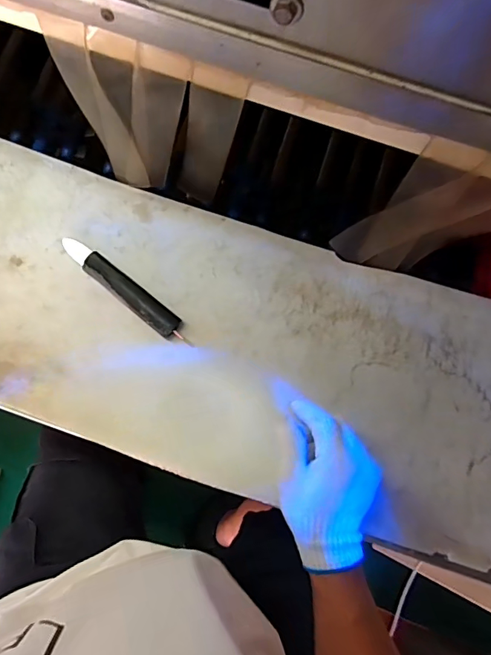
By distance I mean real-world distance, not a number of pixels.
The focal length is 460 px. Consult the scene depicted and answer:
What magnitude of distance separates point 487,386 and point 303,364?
0.212m

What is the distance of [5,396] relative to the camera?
0.477 m

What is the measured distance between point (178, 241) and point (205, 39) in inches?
9.39

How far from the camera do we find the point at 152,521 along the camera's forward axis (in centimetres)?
104.1

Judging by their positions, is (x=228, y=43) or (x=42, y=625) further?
(x=228, y=43)

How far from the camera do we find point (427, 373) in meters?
0.557

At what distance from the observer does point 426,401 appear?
55.2 cm

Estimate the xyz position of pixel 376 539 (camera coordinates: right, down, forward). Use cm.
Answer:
(13.1, 21.8, 48.8)

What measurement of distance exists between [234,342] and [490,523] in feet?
1.085

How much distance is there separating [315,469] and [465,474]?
196 millimetres

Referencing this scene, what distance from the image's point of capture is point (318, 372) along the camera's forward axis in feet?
1.755

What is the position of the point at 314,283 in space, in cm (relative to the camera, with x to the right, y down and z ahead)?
(7.8, -5.2, 56.2)

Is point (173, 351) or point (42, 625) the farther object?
point (173, 351)

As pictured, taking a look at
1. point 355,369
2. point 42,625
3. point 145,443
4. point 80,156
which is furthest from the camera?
point 80,156

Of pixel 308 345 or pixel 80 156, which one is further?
pixel 80 156

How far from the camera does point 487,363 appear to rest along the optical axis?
56.5 centimetres

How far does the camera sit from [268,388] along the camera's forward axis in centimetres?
51.8

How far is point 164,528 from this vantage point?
1047 mm

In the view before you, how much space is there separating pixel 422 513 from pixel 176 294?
1.169 feet

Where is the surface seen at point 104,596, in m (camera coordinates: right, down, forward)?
(-0.100, 0.191, 0.311)

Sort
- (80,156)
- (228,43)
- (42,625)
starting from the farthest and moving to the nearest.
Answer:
(80,156) → (228,43) → (42,625)

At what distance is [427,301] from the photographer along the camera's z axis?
1.876ft

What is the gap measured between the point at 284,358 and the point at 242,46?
0.309 meters
